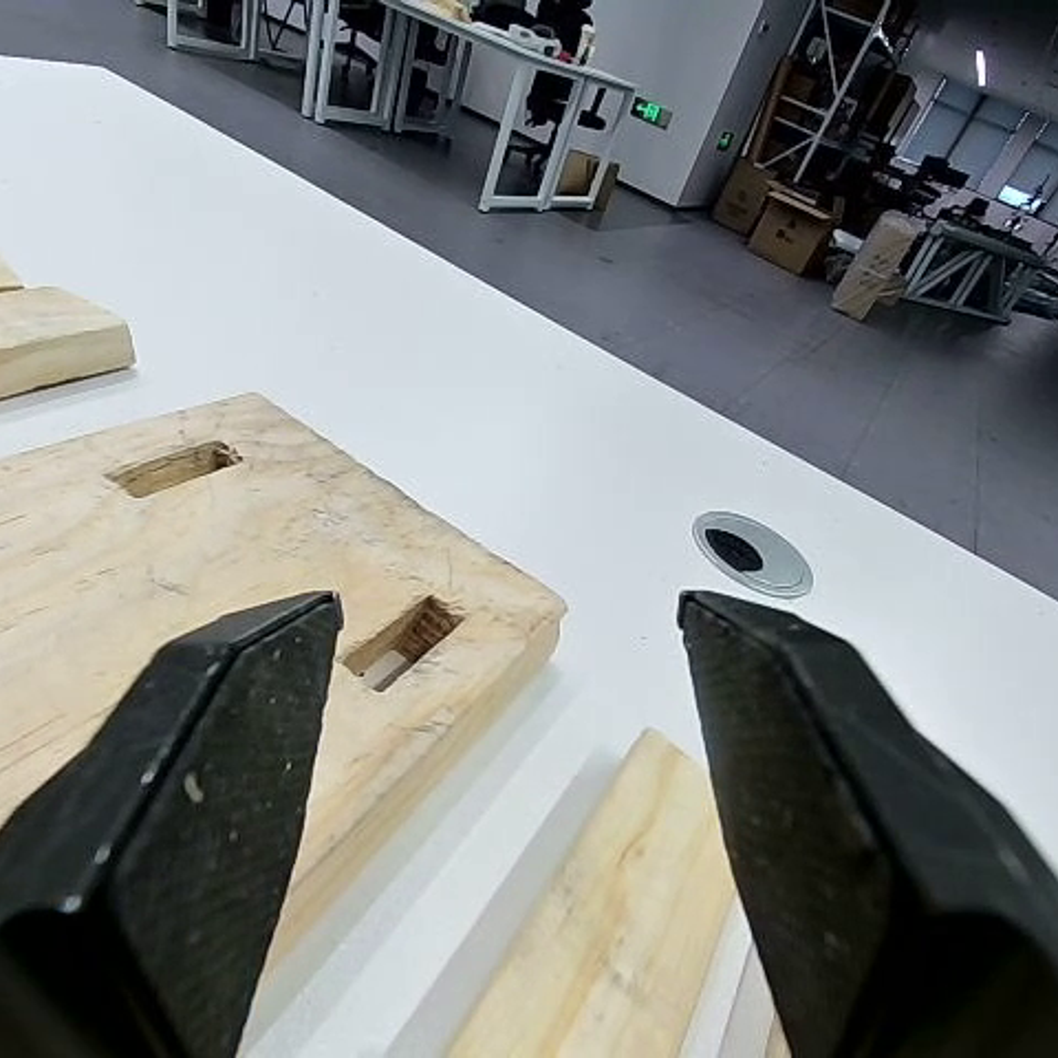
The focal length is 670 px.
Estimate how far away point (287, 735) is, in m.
0.084
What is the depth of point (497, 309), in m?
0.442
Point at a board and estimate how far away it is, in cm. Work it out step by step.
Location: (600, 975)
Endpoints: (548, 890), (702, 981)
Size in pixels = √((702 - 548)² + (981 - 890)²) = 179 px
Actual size ≈ 3.5 cm
Depth = focal length × actual size / size in pixels = 670 × 3.5 / 179 = 13.1 cm
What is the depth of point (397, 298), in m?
0.407
